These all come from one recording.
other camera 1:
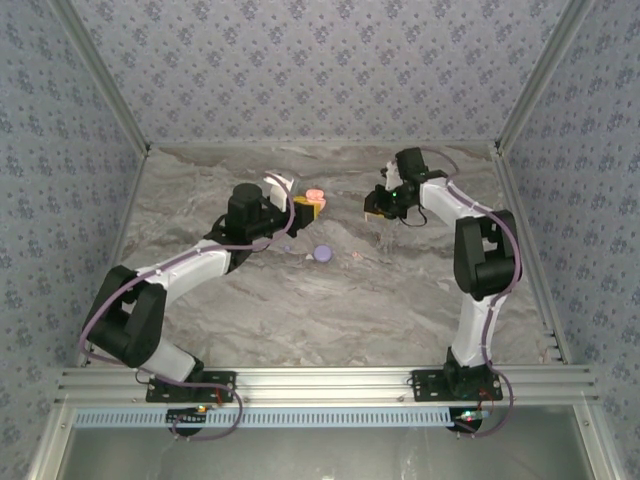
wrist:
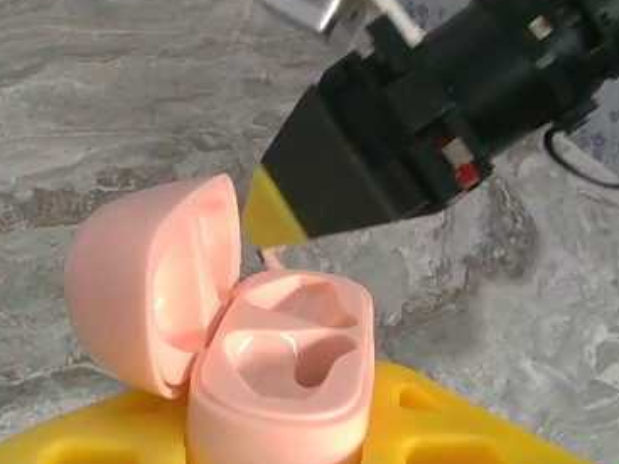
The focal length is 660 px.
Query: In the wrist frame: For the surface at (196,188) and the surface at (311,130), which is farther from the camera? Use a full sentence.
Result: As for the surface at (196,188) and the surface at (311,130), the farther away is the surface at (311,130).
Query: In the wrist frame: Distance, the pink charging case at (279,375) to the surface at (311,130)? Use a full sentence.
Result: The actual distance between the pink charging case at (279,375) and the surface at (311,130) is close to 17.3 cm.
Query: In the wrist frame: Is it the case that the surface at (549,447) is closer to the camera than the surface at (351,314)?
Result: yes
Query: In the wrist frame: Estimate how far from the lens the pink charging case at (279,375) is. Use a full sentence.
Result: Seen from the camera, the pink charging case at (279,375) lies at a depth of 8.3 cm.
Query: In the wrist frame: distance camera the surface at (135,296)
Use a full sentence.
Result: The distance from the camera to the surface at (135,296) is 6.7 cm.
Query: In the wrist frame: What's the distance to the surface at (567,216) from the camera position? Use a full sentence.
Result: The surface at (567,216) has a depth from the camera of 53.8 cm.
